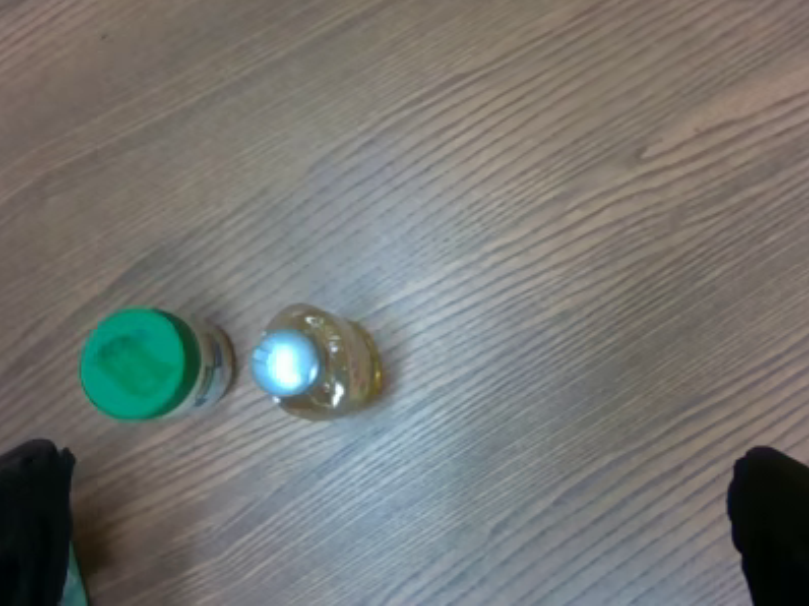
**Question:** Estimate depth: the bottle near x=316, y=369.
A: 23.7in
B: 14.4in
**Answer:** B

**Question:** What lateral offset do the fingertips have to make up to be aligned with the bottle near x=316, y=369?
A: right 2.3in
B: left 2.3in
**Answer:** B

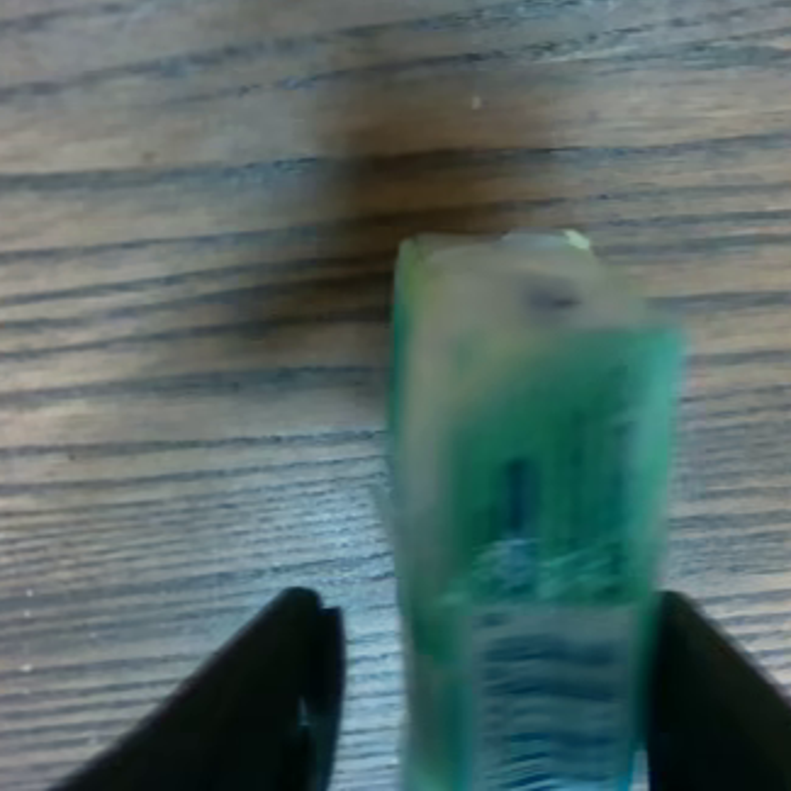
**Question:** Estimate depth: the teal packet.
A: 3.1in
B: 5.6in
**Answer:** A

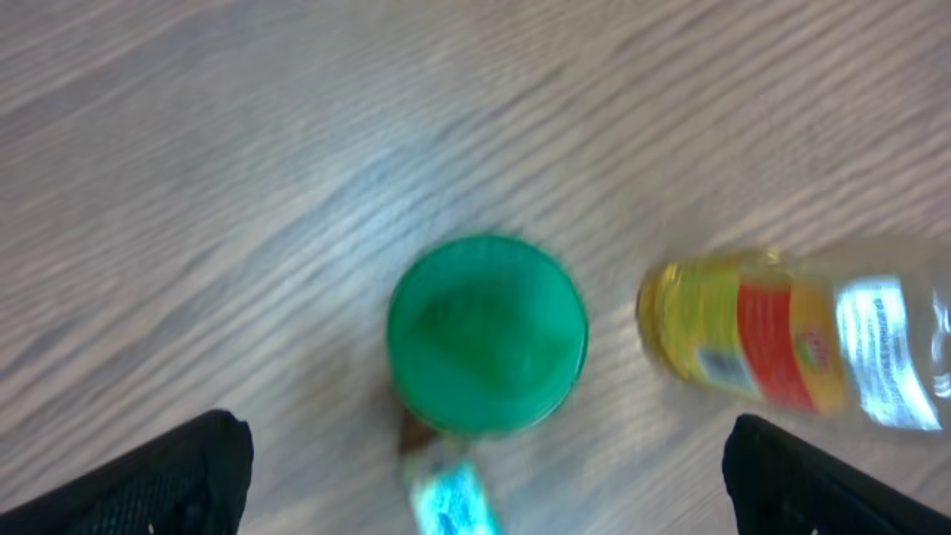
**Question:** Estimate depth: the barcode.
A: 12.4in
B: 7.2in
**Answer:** B

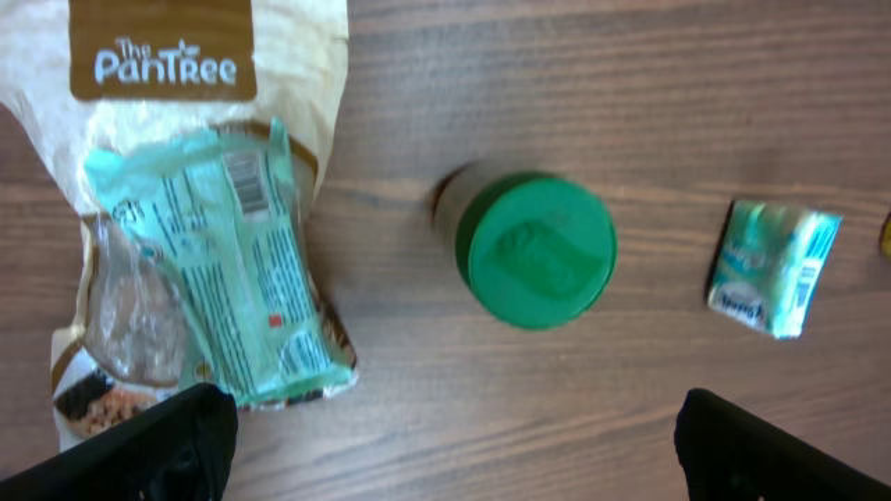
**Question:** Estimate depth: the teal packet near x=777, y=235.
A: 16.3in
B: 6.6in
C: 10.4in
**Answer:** C

